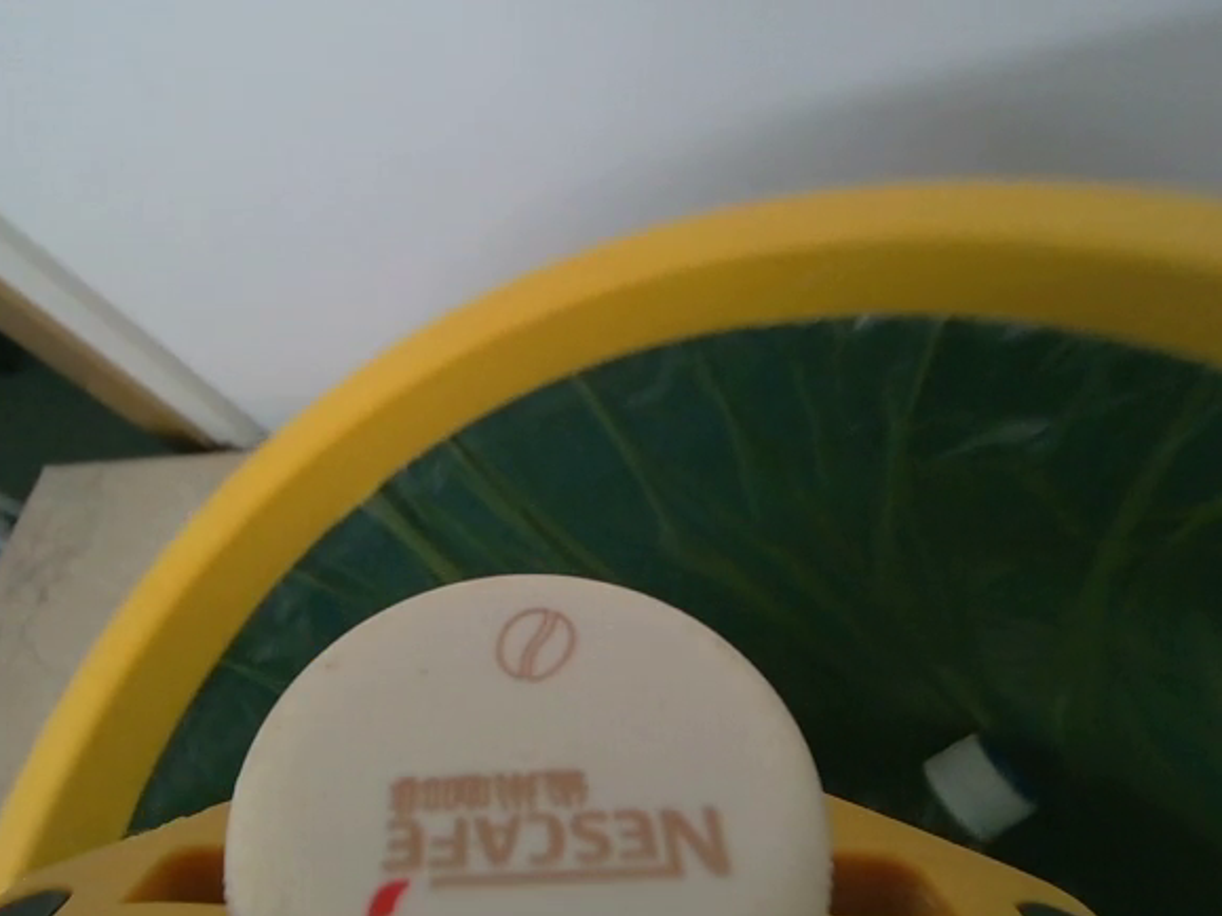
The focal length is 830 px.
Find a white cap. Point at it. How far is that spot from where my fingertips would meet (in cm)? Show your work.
Where the fingertips would meet: pixel (547, 801), depth ≈ 9.4 cm
White cap: pixel (530, 796), depth ≈ 5.9 cm
Forward = object depth - fingertip depth = 5.9 - 9.4 = -3.5 cm
Right of the fingertips ≈ -0.1 cm
Down from the fingertips ≈ -1.3 cm
Straight-line distance = √(forward² + right² + down²) = √((-3.5)² + (-0.1)² + (-1.3)²) = 3.7 cm
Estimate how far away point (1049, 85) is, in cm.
30.8
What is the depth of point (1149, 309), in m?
0.124
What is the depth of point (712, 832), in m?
0.057
